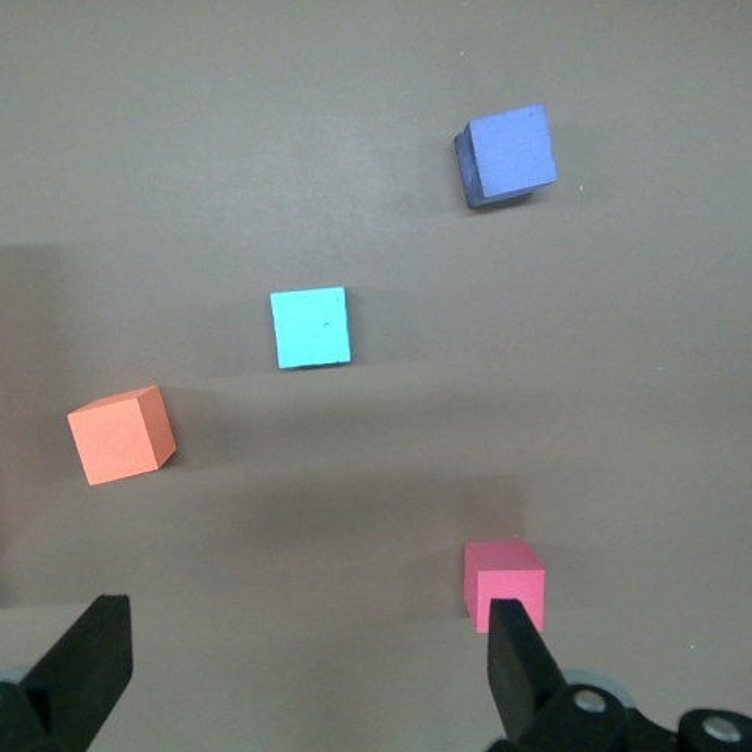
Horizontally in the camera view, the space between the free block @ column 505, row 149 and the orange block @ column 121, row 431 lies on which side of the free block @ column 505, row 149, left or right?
left

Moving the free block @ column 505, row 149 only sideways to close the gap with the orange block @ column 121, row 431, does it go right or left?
left

